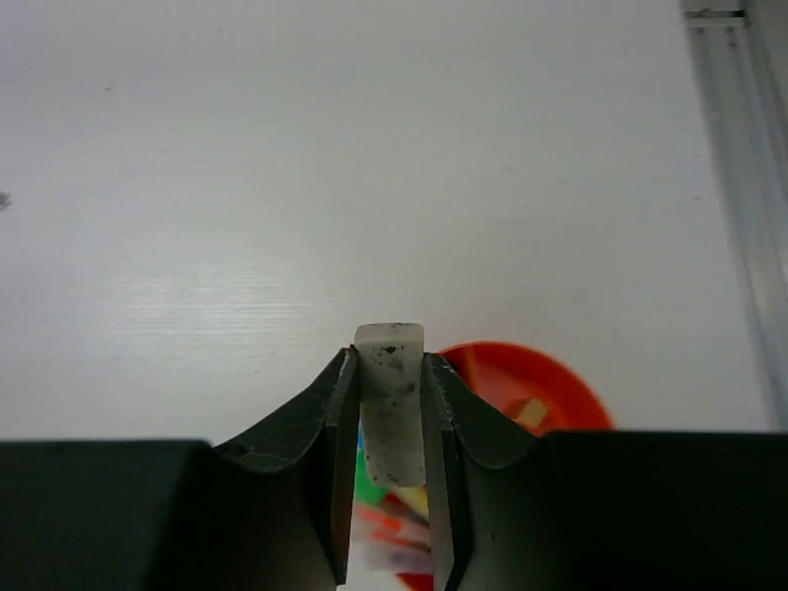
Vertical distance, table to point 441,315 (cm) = 0.0
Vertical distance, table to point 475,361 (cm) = 7.3
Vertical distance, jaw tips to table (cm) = 22.4
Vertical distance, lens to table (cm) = 37.3
